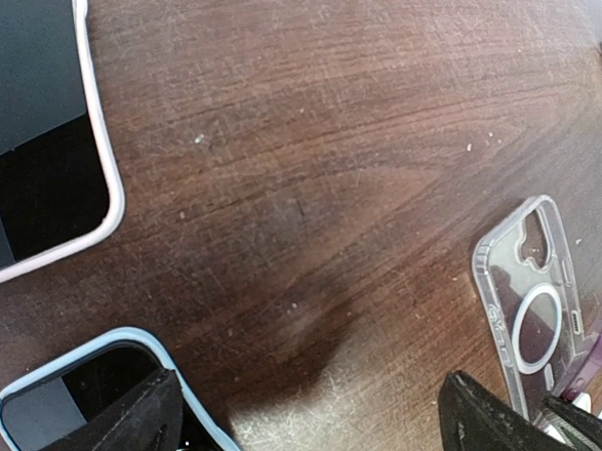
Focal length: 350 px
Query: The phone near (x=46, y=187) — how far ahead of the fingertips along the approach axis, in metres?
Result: 0.024m.
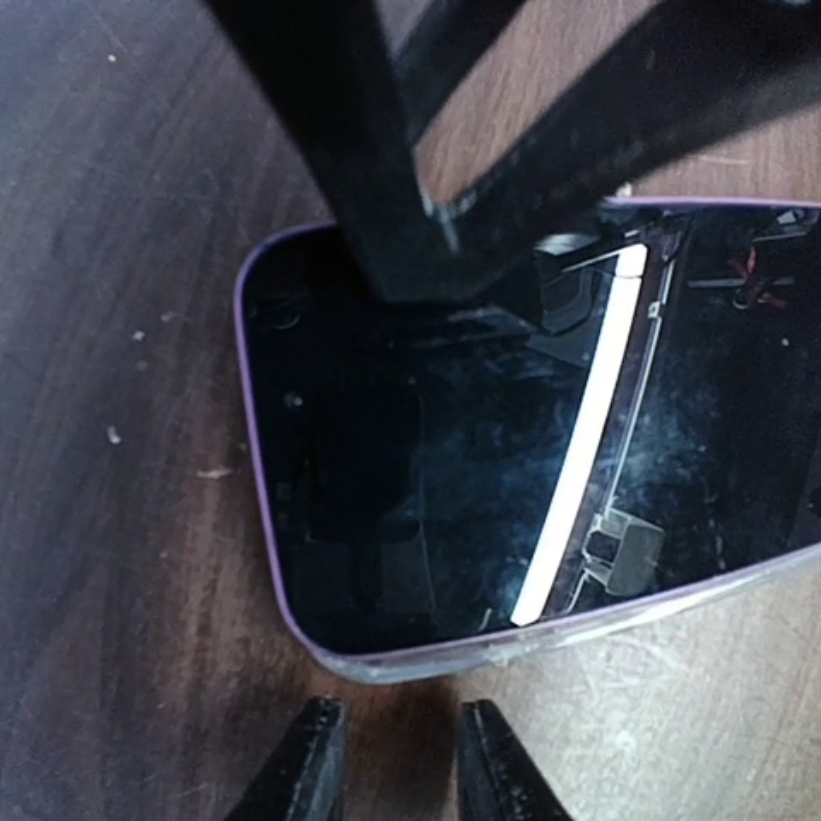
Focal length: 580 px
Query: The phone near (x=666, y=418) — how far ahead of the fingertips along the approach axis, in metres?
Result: 0.021m.
